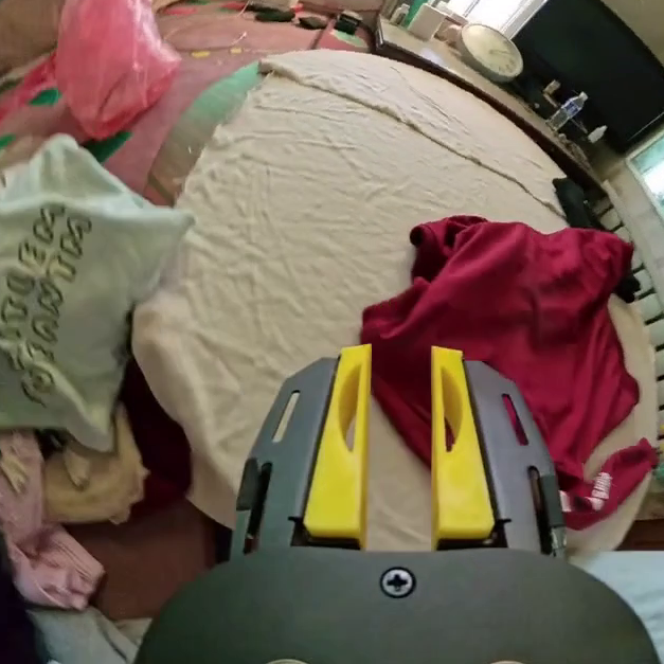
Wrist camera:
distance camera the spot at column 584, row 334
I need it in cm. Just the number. 38.5
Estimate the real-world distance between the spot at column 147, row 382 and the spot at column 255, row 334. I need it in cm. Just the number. 10.4
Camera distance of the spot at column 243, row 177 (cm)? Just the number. 31.6
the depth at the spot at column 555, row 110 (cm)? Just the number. 90.7
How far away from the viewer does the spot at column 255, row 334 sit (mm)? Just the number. 255
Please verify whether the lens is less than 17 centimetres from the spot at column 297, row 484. Yes
